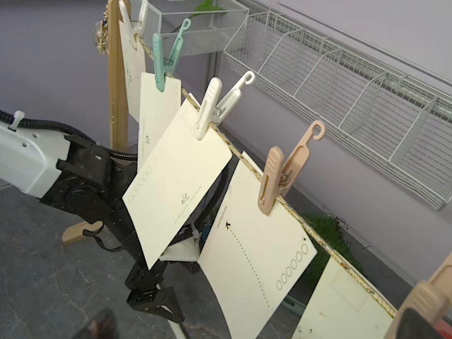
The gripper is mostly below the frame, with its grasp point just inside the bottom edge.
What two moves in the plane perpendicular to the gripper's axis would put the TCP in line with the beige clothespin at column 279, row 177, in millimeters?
Right: 16mm, then down: 32mm.
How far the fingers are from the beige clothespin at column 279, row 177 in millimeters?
139mm.
